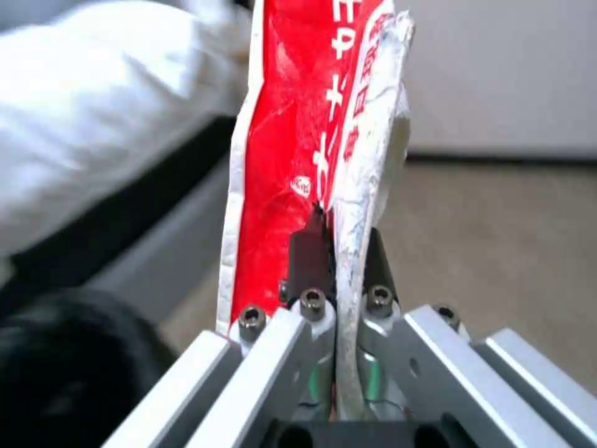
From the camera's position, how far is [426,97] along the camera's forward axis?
1.094m

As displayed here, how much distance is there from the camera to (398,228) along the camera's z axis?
884 millimetres

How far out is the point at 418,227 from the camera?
87.0cm

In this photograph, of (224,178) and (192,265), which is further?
(224,178)

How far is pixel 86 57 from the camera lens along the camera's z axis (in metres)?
0.701

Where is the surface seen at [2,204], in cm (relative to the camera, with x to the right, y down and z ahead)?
(-55.9, -3.1, 56.9)

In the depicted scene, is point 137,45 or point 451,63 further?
point 451,63

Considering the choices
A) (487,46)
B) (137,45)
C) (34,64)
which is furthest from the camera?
(487,46)

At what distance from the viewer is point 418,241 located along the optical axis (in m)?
0.832

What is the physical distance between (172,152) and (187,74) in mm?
184

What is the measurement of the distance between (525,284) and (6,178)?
3.534ft

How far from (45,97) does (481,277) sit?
3.312 ft

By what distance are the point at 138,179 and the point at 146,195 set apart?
0.128 feet

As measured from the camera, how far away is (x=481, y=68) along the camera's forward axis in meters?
0.989

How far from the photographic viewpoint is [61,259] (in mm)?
693

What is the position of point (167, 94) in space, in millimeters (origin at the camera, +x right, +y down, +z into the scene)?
(-371, -280, 852)

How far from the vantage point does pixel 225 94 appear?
3.368 ft

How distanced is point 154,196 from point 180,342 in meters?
0.337

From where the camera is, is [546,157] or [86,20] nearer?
[86,20]

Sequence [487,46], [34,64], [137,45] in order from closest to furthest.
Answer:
[34,64]
[137,45]
[487,46]

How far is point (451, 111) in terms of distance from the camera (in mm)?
1080

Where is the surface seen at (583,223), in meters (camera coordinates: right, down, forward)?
(0.714, -0.007, 0.759)

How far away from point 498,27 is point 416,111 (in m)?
0.300
